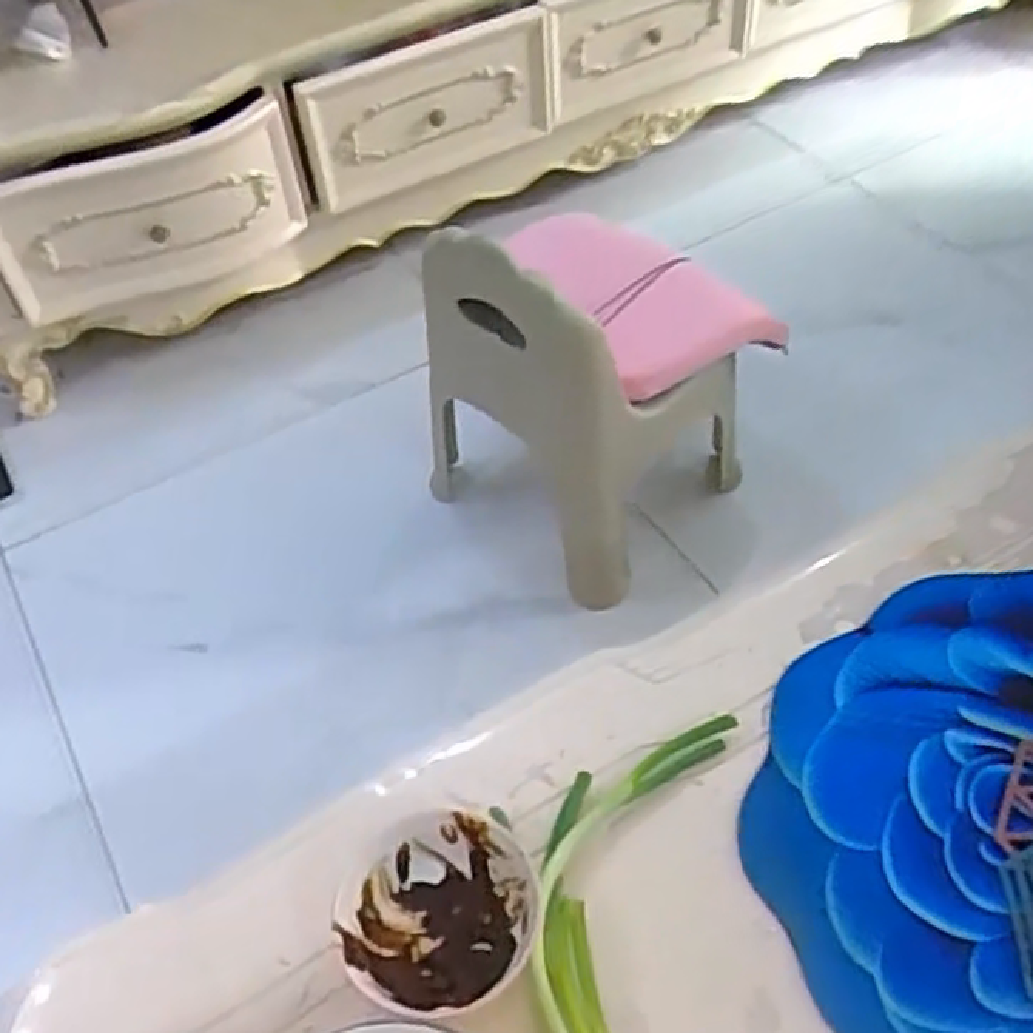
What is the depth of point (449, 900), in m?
0.56
